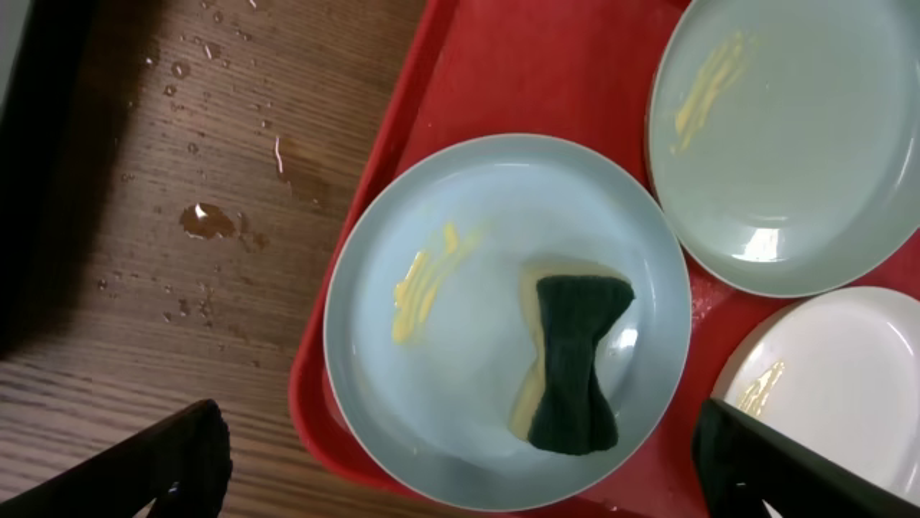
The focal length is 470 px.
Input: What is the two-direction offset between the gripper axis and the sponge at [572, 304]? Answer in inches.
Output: Right 2.1 inches and down 1.7 inches
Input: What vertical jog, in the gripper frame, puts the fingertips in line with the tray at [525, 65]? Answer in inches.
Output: Up 2.2 inches
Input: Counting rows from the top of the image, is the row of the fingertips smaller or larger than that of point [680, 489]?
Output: Smaller
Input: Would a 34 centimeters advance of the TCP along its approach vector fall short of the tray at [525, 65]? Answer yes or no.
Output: No
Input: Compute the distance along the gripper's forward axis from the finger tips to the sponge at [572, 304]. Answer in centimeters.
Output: 11.7 centimeters
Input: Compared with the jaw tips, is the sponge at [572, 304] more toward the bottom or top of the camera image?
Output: Top
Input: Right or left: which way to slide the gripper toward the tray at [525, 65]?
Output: Right
